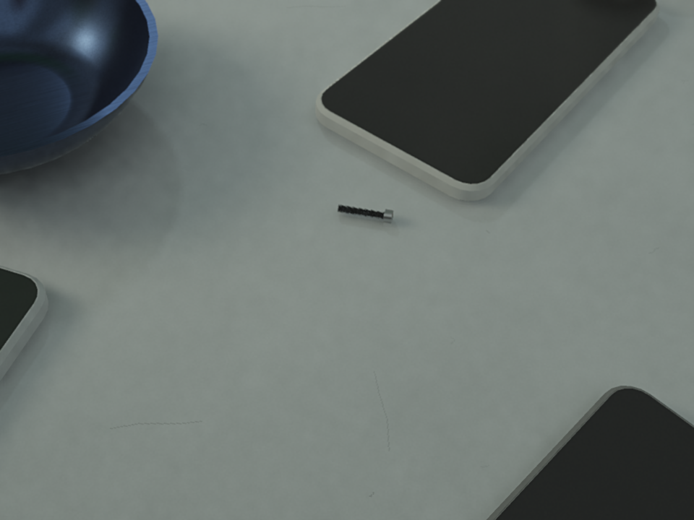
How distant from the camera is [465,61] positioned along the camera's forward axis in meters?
0.368

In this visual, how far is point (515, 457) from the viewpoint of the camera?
0.860 ft

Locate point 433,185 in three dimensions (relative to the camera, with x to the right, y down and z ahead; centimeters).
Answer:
(3.1, -2.7, 32.9)

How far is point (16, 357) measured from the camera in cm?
27.4

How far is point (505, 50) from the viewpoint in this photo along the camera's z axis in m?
0.374

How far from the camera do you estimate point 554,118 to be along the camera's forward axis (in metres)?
0.350

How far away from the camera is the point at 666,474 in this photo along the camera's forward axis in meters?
0.252

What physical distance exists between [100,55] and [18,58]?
0.113 feet

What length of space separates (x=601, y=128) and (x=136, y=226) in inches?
7.15

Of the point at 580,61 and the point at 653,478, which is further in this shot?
the point at 580,61

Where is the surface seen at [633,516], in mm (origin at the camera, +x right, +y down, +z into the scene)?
(76, 68, 243)

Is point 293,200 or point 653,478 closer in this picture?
point 653,478

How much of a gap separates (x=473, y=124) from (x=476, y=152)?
0.051 ft

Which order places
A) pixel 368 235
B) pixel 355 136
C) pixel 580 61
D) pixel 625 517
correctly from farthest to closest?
pixel 580 61, pixel 355 136, pixel 368 235, pixel 625 517

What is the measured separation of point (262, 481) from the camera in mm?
253

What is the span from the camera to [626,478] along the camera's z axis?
0.251m

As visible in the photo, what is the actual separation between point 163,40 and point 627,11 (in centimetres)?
19.9
